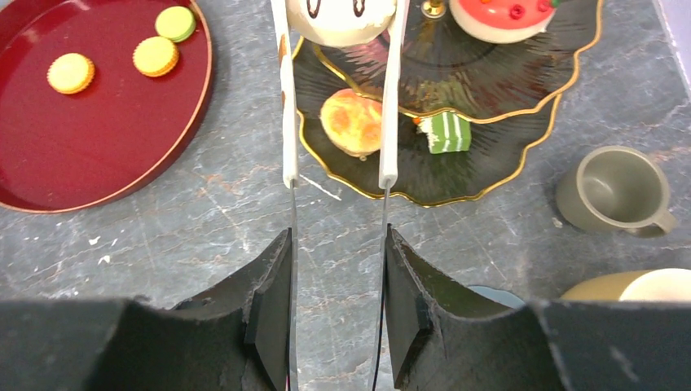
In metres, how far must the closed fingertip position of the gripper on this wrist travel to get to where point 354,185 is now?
0.160

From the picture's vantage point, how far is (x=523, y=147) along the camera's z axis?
12.03 inches

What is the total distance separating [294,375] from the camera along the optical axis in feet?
1.007

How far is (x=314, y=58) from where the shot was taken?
1.157 ft

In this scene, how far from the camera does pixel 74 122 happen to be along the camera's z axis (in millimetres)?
392

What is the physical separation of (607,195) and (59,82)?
0.573 m

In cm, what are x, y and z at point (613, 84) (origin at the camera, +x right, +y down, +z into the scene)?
(27.1, -11.3, 35.0)

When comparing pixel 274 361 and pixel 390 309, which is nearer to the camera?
pixel 274 361

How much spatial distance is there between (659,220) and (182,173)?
425 mm

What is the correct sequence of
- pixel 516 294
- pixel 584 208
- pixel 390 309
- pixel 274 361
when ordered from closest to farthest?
pixel 274 361 → pixel 390 309 → pixel 584 208 → pixel 516 294

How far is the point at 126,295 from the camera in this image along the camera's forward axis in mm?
339

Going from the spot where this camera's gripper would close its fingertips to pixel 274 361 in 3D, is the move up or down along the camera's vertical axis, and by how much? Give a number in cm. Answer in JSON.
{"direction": "down", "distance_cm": 2.5}

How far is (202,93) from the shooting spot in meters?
0.359

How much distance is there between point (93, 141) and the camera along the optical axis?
15.07 inches

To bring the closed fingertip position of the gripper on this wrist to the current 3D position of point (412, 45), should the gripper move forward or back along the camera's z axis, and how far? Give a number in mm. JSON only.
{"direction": "forward", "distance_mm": 89}

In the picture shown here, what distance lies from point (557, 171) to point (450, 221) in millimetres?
114

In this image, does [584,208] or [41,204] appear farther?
[41,204]

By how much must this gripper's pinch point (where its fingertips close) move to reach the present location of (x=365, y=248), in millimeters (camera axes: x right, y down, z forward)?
(22, 31, 180)

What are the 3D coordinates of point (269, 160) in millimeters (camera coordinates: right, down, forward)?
(-76, -38, 361)

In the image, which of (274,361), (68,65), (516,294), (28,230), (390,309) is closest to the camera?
(274,361)

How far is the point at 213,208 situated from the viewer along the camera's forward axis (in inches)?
13.91

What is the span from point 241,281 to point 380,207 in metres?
0.256

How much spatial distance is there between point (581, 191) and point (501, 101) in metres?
0.117

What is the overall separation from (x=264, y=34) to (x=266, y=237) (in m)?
0.234

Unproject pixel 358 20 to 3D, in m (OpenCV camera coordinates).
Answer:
(0.007, -0.085, 0.169)

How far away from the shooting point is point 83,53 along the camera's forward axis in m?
0.415

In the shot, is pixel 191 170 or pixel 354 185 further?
pixel 191 170
